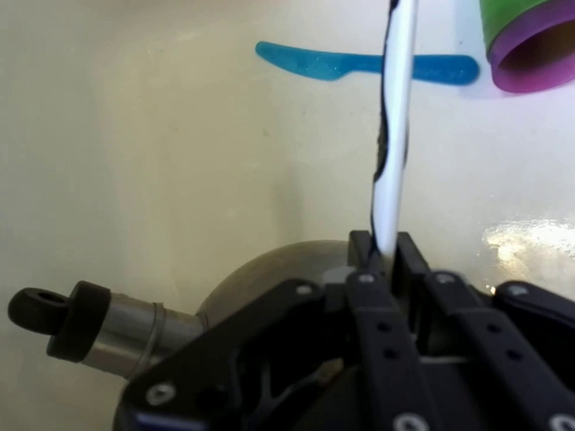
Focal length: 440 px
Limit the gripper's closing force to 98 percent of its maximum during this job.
How far does the surface at (371, 171) lie from the point of view of this shot? No need to be exact. 33 centimeters
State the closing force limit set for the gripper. 98 percent of maximum
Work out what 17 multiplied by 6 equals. 17 multiplied by 6 equals 102.
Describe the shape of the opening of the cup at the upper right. The opening of the cup is round.
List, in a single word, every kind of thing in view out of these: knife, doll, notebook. Knife
Depth to the surface at (128, 373), please. No need to be exact. 21 centimeters
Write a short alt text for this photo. A black gripper holds a slender white and black object above a pale surface with a blue plastic knife, a green and purple cup and a metal container.
Hey, which is nearer the camera, the blue knife at (343, 63) or the surface at (3, 292)? The surface at (3, 292)
The surface at (547, 103) or the green-and-purple cup at (535, 27), which one's closer? The green-and-purple cup at (535, 27)
